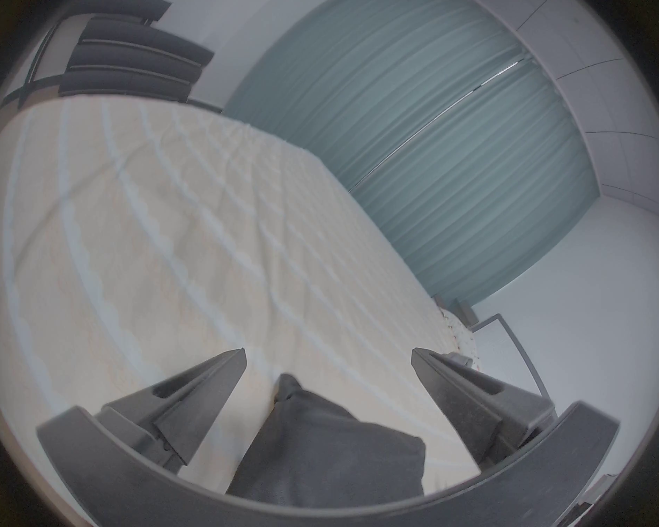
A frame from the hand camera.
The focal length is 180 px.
<question>In this picture, how far from the camera is the surface at (350,349)? A rough figure will do.</question>
<answer>I'd say 27 centimeters.</answer>
<question>How far off is the surface at (335,120) from whoever took this picture? A rough figure will do.</question>
<answer>It's roughly 125 centimeters from the lens.</answer>
<question>Compared with the surface at (161,277), is the surface at (465,182) closer to the camera?</question>
<answer>No</answer>
<question>Where along the depth axis is the surface at (250,242), counting from the camera? A rough figure will do.</question>
<answer>I'd estimate 23 centimeters.</answer>
